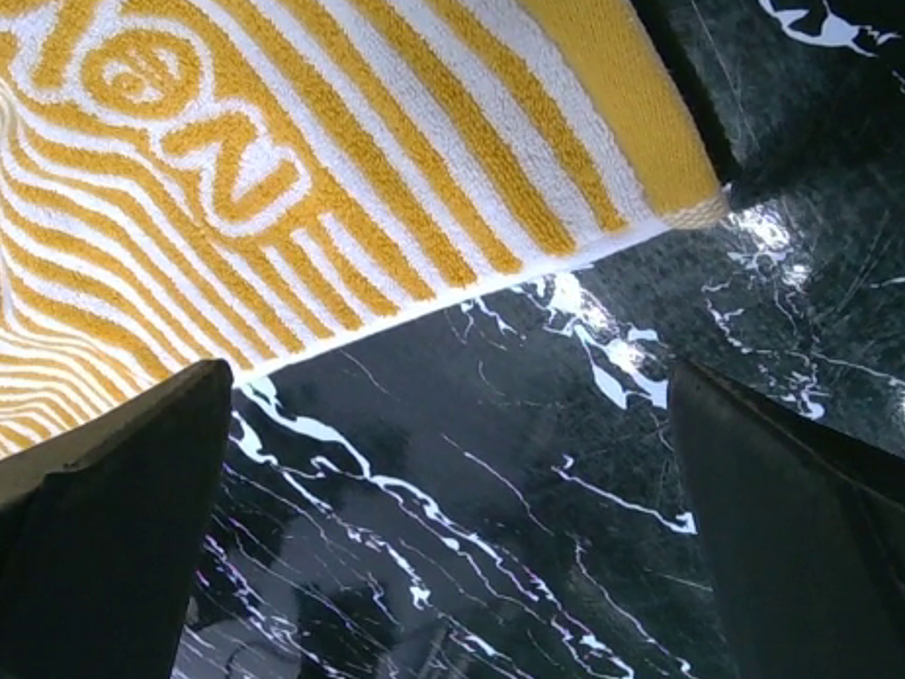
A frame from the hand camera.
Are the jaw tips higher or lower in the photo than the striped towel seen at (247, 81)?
Lower.
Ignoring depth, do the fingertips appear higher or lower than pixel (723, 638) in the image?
Higher.
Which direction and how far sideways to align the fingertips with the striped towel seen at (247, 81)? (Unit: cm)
Left: 5.0 centimetres.
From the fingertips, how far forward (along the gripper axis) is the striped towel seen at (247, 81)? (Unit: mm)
77 millimetres.
